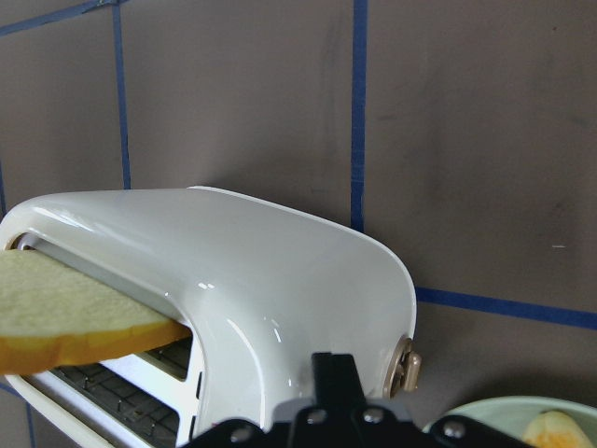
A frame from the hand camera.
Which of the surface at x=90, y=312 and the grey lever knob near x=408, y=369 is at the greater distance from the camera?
The grey lever knob near x=408, y=369
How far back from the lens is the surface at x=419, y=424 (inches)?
12.2 in
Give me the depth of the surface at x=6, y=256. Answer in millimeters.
221 mm
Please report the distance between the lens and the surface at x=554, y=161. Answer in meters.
0.246 m
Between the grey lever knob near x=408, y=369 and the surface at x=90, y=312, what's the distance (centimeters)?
17.5 cm
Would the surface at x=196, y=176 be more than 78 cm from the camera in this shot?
No
